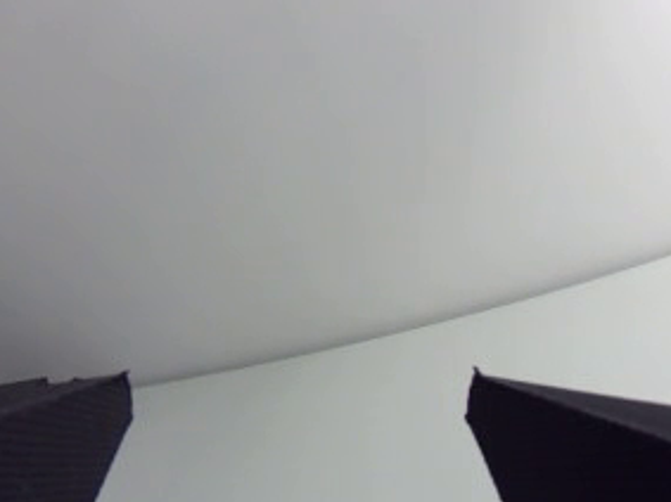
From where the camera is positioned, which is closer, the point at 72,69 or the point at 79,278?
the point at 72,69

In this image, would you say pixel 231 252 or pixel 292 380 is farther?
pixel 231 252

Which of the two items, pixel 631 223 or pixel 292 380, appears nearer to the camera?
pixel 292 380

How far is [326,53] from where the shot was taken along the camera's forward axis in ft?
2.400

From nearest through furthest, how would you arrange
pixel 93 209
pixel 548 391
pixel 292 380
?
pixel 548 391 < pixel 292 380 < pixel 93 209

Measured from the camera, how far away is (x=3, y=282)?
780 mm

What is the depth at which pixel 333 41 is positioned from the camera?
2.391ft

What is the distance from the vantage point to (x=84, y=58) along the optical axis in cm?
72.0

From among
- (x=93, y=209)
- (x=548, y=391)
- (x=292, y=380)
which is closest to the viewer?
(x=548, y=391)

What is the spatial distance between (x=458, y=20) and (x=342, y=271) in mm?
410

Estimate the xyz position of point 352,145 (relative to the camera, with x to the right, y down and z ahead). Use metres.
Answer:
(0.024, -0.149, 0.756)

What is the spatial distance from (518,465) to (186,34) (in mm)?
765

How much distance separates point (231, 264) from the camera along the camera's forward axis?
0.782 m

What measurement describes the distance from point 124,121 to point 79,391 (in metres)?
0.741

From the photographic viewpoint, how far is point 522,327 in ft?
2.213

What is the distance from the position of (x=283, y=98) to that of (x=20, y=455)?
72.2cm

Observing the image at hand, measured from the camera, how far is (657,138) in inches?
29.88

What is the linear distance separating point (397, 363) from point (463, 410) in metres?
0.178

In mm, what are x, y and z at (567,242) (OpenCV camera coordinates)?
(362, -12, 785)

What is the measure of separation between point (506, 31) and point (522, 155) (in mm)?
187

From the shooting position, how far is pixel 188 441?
0.578 m

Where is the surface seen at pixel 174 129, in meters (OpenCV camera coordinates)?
(-0.232, -0.178, 0.744)

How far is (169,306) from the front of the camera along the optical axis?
79.2cm
